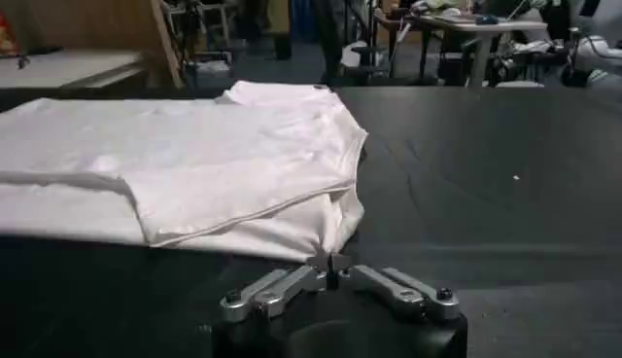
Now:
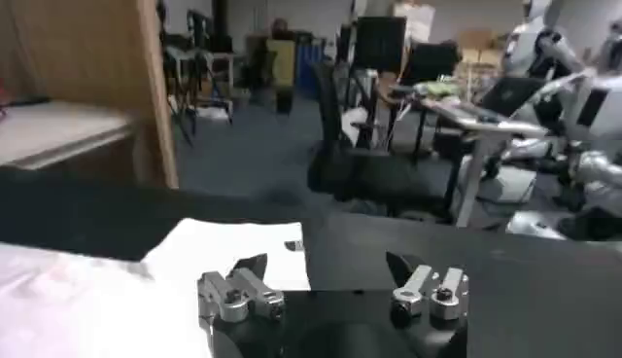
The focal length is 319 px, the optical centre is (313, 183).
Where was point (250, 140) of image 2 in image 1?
hidden
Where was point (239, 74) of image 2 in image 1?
[233, 26]
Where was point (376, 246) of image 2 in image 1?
[374, 101]
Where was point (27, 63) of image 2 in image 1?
[31, 16]
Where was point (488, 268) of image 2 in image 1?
[470, 104]
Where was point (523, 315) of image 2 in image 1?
[495, 123]
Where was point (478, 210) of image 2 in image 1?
hidden
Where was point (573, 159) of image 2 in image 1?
[572, 46]
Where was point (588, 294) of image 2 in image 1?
[553, 110]
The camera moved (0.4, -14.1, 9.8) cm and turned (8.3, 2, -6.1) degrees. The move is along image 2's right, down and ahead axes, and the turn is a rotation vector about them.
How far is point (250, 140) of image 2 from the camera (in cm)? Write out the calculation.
Match in image 1: hidden, so can't triangulate
Depth by eye: about 378.8 cm
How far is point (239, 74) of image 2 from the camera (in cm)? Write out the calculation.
Match in image 1: (233, 26)
Lens distortion: small
Corrected for the turn = (233, 26) rotated by (-8.3, -2, 6.1) degrees = (240, 71)
Parallax in y = 71 - 74 = -3 px, too small to triangulate
Depth by eye: about 678.2 cm
